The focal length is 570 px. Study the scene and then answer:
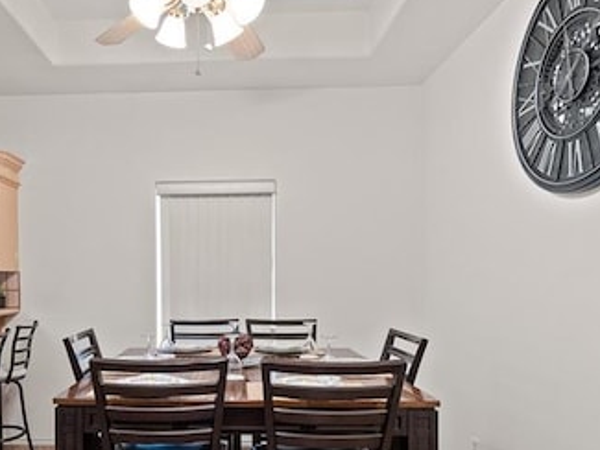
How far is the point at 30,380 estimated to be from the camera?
3.96m

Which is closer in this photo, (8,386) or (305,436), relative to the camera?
(305,436)

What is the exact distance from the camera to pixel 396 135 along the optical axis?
4.39m

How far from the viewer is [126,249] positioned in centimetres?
411

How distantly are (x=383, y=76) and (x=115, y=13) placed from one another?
72.4 inches

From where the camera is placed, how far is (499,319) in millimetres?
3083

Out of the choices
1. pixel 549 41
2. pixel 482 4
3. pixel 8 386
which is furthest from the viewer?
pixel 8 386

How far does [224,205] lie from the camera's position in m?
4.23

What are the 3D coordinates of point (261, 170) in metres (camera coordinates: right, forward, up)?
(-0.30, 4.25, 0.39)

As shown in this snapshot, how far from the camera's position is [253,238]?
4.24m

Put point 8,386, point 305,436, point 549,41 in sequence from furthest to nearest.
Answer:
point 8,386, point 549,41, point 305,436

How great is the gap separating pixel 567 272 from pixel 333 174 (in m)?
2.07

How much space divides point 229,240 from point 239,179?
45 centimetres

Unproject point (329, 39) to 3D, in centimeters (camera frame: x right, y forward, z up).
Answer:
(16, 384, 115)

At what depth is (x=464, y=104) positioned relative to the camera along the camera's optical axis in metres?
3.65

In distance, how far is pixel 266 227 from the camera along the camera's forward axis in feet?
14.0

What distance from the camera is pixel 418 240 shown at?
171 inches

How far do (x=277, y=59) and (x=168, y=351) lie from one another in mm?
2019

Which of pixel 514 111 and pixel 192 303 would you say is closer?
pixel 514 111

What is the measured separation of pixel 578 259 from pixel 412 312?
193 centimetres

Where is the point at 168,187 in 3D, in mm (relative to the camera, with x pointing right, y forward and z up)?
(-974, 4156, 274)

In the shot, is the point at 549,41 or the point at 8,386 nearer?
the point at 549,41

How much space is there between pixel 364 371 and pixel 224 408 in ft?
1.64
